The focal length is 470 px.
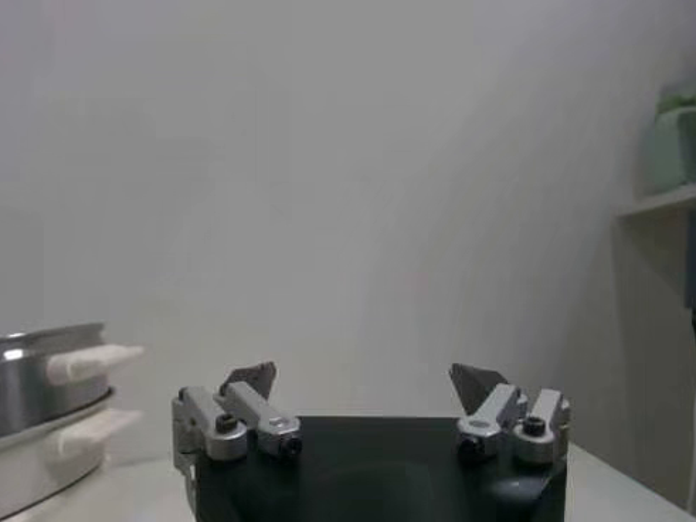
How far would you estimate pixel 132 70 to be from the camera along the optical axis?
745 mm

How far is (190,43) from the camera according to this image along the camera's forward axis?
75.5cm

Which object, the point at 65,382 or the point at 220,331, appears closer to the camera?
the point at 65,382

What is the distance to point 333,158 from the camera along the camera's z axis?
75.9 centimetres

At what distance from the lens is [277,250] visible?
741 millimetres

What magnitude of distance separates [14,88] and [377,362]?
72.6 centimetres

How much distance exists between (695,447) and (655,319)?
0.324 m

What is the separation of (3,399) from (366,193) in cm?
55.3

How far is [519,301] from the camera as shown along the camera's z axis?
0.769 metres

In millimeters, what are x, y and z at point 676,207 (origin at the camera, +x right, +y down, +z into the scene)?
(513, -83, 725)

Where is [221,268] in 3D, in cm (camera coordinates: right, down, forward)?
(-20.0, 1.2, 73.2)

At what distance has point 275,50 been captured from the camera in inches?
30.10

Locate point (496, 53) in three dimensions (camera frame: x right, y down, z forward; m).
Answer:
(0.255, -0.356, 0.796)

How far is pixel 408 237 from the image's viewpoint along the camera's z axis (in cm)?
76.1

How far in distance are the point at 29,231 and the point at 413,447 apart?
0.778 metres

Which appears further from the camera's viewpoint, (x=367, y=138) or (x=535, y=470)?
(x=367, y=138)

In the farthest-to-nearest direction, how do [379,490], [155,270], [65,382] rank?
[155,270] → [65,382] → [379,490]

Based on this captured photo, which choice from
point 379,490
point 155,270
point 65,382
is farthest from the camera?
point 155,270

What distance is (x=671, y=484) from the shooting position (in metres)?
0.766

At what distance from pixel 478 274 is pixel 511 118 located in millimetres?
272

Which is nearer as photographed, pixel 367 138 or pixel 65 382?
pixel 65 382

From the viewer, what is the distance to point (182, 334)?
2.364ft

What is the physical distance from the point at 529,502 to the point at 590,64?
2.893ft
